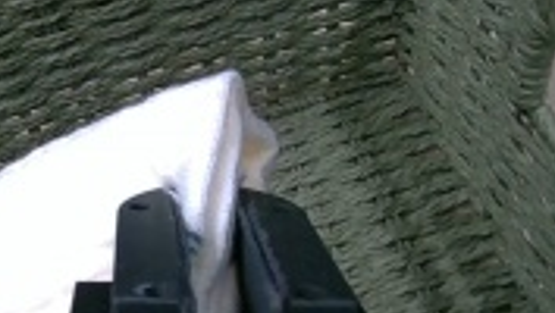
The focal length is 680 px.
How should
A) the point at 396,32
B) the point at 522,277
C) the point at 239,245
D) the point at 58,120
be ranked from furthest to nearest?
the point at 396,32
the point at 58,120
the point at 522,277
the point at 239,245

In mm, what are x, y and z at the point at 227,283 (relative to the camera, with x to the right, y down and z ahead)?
(-7, 17, 91)

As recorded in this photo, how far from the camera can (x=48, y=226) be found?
111 mm

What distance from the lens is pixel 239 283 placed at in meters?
0.091

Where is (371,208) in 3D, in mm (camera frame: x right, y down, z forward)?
(36, 21, 286)

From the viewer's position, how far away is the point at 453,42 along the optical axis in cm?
26.6

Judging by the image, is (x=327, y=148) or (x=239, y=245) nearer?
(x=239, y=245)

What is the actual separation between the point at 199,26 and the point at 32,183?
0.526ft

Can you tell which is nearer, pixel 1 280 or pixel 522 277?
pixel 1 280

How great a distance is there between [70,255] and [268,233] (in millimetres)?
36

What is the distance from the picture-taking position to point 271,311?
7.7 cm

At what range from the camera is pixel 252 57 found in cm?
29.3

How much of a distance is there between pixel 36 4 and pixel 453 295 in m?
0.184

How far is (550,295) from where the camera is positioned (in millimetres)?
242

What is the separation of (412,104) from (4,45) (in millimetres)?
175

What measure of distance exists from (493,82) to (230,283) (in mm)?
175

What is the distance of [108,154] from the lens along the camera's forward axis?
0.121 m

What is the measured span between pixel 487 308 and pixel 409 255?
1.29 inches

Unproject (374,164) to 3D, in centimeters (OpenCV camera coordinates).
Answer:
(3.9, 0.4, 29.9)

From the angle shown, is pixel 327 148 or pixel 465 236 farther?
pixel 327 148

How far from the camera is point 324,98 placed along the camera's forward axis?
323 millimetres

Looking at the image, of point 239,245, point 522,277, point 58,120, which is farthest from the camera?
point 58,120

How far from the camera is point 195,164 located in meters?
0.108
